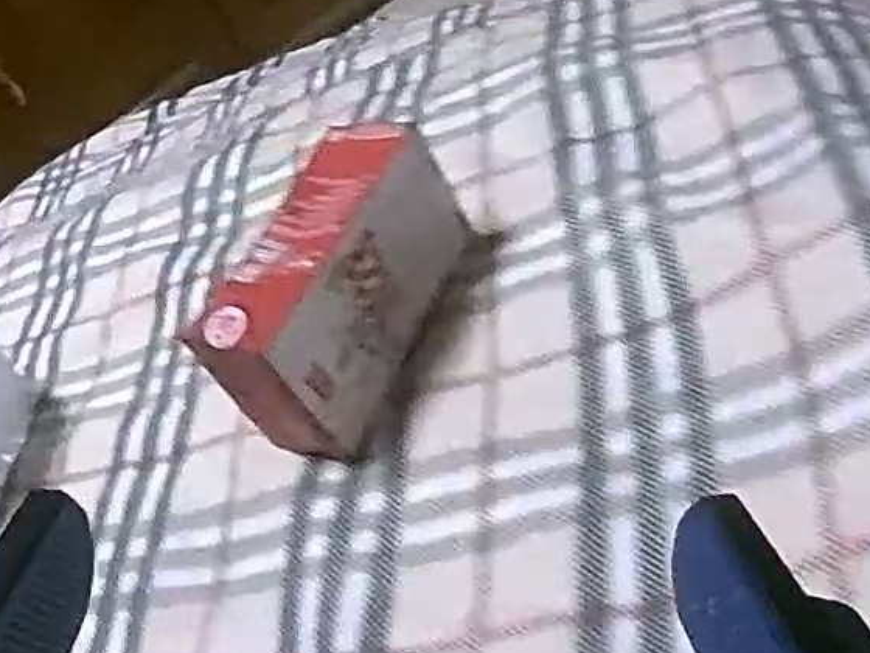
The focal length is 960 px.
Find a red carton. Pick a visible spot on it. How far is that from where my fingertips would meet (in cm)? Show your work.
Where the fingertips would meet: pixel (381, 516), depth ~ 12.9 cm
Red carton: pixel (306, 330), depth ~ 23.7 cm
Ahead = object depth - fingertip depth = 23.7 - 12.9 = 10.8 cm
Right of the fingertips ~ -1.7 cm
Down from the fingertips ~ -1.7 cm
Total distance = sqrt(ahead**2 + right**2 + down**2) = sqrt(10.8**2 + (-1.7)**2 + (-1.7)**2) = 11.1 cm
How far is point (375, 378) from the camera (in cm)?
25.8
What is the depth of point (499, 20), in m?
0.377
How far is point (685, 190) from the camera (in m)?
0.251
